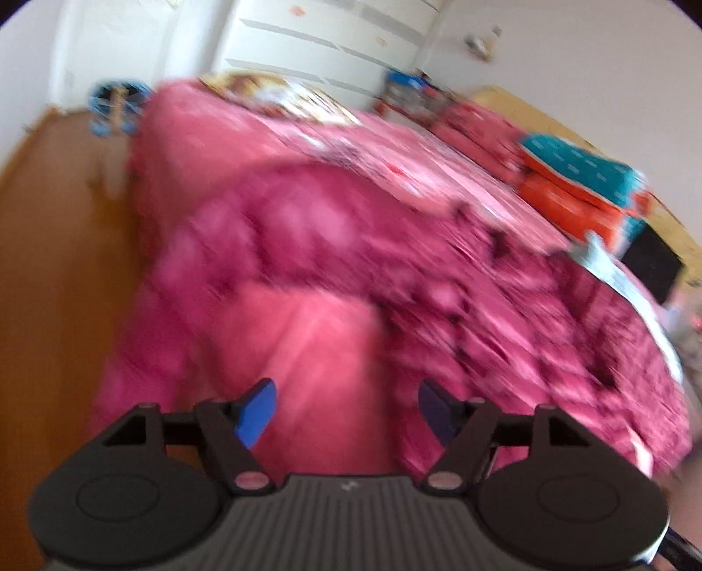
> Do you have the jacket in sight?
yes
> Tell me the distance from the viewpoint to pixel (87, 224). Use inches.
32.8
